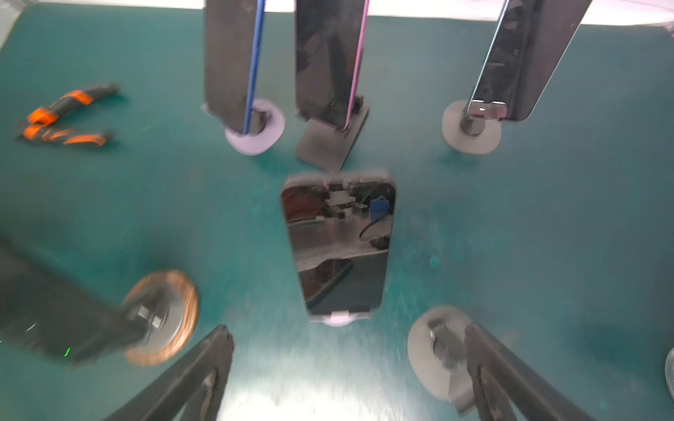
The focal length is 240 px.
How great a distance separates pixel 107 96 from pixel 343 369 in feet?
1.70

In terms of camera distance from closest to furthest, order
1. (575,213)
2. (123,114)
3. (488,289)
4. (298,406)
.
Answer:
1. (298,406)
2. (488,289)
3. (575,213)
4. (123,114)

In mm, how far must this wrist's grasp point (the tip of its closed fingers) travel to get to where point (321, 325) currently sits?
203

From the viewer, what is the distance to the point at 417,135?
1.129 ft

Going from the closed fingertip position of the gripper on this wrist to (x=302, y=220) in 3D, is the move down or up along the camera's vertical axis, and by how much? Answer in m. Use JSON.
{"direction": "up", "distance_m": 0.041}

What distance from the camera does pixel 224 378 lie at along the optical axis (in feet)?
0.31

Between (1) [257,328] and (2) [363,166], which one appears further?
(2) [363,166]

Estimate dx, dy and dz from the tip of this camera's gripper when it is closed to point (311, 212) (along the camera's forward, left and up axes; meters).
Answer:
(0.052, 0.021, 0.045)

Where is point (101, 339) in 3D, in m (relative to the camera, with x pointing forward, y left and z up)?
(0.203, 0.211, -0.110)

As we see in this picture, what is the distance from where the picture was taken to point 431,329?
27.1 centimetres

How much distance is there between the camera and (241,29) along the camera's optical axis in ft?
0.72

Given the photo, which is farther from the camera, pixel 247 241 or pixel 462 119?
pixel 462 119

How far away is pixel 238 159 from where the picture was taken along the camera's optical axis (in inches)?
13.49

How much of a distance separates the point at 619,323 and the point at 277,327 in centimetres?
38.7

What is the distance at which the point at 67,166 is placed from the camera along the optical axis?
349mm

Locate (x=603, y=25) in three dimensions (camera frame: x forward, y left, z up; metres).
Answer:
(0.390, -0.424, 0.277)

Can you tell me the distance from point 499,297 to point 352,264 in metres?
0.21

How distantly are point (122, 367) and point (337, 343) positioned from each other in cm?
24.8

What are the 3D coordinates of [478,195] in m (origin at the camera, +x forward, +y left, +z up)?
(0.315, -0.174, 0.010)

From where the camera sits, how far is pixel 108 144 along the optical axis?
1.171 feet

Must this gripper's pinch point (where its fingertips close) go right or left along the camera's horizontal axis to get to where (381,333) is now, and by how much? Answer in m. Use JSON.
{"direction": "right", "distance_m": 0.040}

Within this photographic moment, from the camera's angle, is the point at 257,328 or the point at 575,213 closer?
the point at 257,328

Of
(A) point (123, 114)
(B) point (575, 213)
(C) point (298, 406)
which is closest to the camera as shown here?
(C) point (298, 406)

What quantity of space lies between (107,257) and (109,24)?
1.348ft

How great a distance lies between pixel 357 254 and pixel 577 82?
0.44m

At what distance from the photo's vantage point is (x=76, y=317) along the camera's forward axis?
185 mm

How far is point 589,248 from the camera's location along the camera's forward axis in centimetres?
29.0
